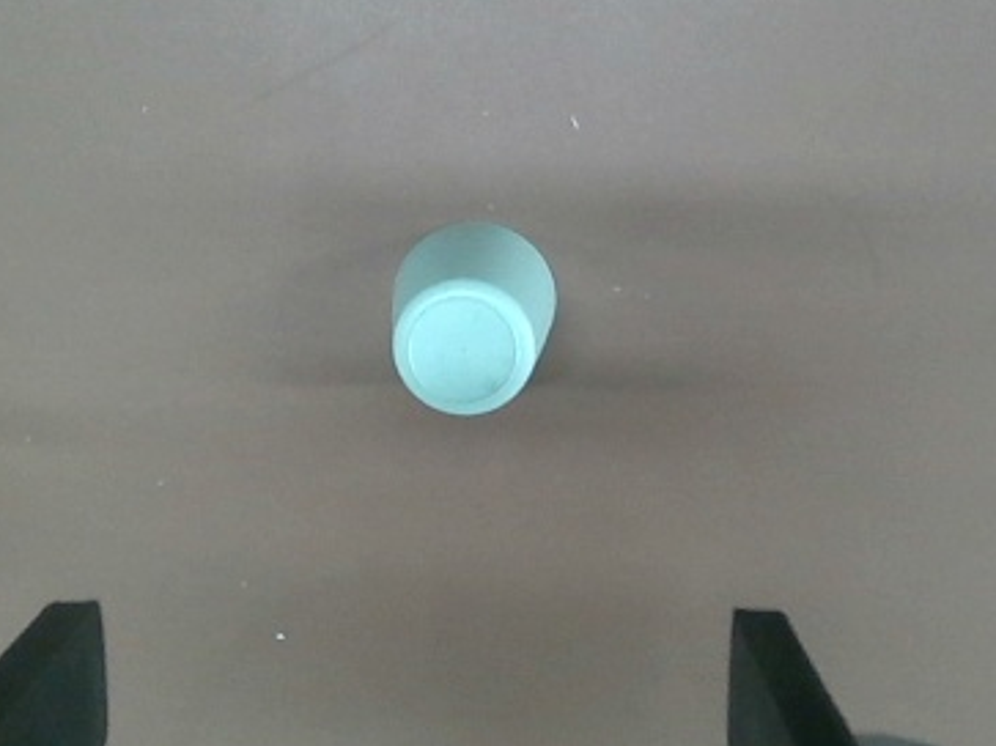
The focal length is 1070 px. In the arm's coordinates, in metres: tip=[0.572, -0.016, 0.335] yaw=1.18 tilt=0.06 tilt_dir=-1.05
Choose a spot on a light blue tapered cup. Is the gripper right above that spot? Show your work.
Light blue tapered cup: at (476, 297)
Where the gripper would land: (489, 293)
Gap right in the image ≈ -0.005 m
Gap up in the image ≈ -0.002 m
Image right, in the arm's axes = (cos(yaw), sin(yaw)) = (cos(1.18), sin(1.18)) = (0.381, 0.925)
Image up, in the arm's axes = (-sin(yaw), cos(yaw)) = (-0.925, 0.381)
Move = gap right × image right + gap up × image up = -0.005 × (0.381, 0.925) + (-0.002) × (-0.925, 0.381) = (0.000, -0.005) m
New position = tip + move = (0.572, -0.016) + (0.000, -0.005) = (0.572, -0.021) m
Distance to move = √(0.000² + (-0.005)²) = 0.005 m
Lined up (within 0.02 m)? 0.005 < 0.02, so yes
